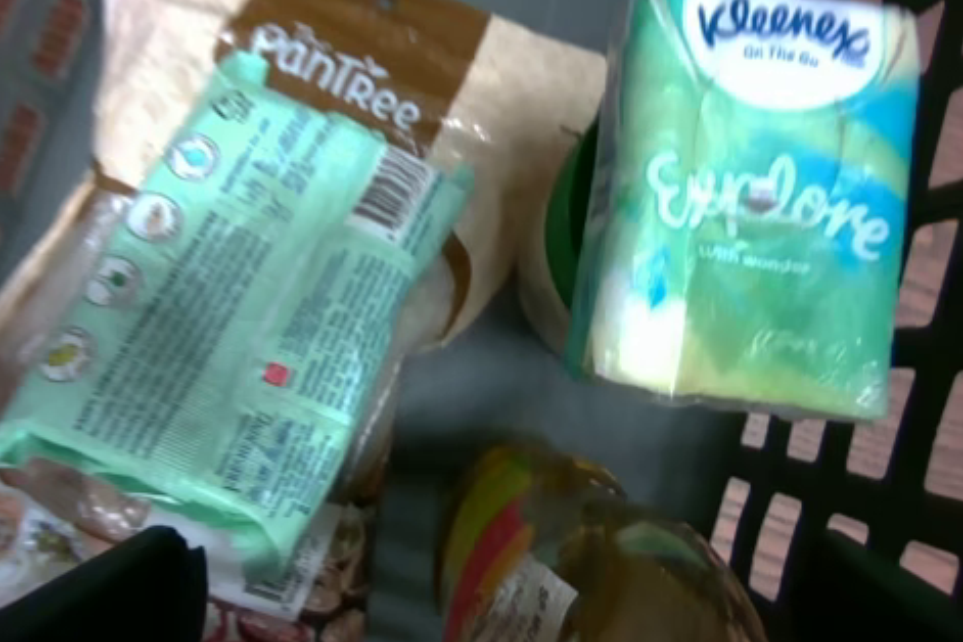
To make the bottle at pixel [593, 602] as far from the camera as the teal packet at pixel [191, 393], which way would the bottle at pixel [593, 602] need to move, toward the camera or away from the camera? away from the camera
Would you need to add to the teal packet at pixel [191, 393]'s x-coordinate to reach the centre's x? yes
Along the image's horizontal, which way should someone push the teal packet at pixel [191, 393] to move it toward the bottle at pixel [593, 602], left or right? right
Which is safer from a crop that removes the bottom part of the photo, the bottle at pixel [593, 602] or the teal packet at pixel [191, 393]? the teal packet
